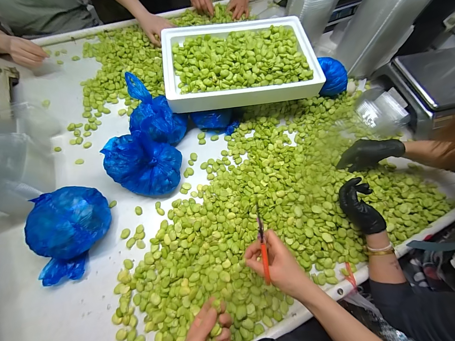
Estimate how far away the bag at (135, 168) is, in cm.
49.1
